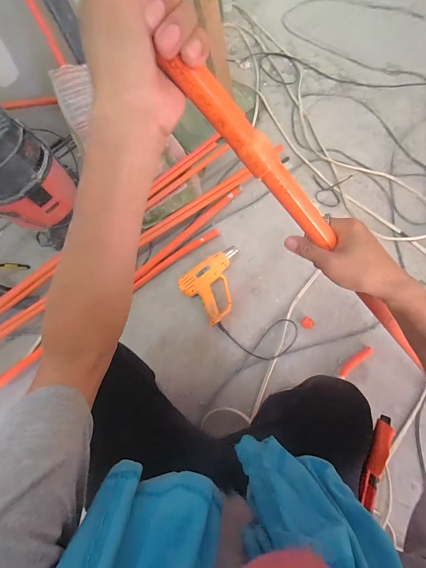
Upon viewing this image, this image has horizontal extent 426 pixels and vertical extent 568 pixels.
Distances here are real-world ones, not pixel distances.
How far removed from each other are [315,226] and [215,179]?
81.5 centimetres

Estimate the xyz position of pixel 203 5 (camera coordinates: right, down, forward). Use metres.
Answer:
(-0.029, -0.851, 0.734)

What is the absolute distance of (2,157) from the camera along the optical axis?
2.064 ft

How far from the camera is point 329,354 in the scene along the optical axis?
0.774m

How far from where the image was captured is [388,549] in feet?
0.594

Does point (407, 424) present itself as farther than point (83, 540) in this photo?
Yes

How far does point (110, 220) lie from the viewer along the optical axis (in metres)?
0.215

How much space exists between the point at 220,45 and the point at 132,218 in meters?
0.966

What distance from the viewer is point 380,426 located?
36.2cm

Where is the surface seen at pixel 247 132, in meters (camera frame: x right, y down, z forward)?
(0.030, -0.133, 0.212)

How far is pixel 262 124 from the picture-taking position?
3.590 feet

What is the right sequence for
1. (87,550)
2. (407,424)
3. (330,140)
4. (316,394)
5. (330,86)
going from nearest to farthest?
(87,550), (316,394), (407,424), (330,140), (330,86)

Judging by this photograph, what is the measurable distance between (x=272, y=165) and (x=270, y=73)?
1.392 m

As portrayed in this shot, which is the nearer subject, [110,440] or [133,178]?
[133,178]

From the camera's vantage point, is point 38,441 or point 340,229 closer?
point 38,441

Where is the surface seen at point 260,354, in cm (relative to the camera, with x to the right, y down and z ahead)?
(15.0, 22.7, 76.9)

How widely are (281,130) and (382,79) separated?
0.639m

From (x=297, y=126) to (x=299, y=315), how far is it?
0.862 metres

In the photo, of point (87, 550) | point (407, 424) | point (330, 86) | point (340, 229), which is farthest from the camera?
point (330, 86)

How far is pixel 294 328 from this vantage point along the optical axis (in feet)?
2.596

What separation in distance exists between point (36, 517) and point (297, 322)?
75.0 cm

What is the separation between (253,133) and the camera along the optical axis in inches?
8.41

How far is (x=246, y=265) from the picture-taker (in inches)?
34.55
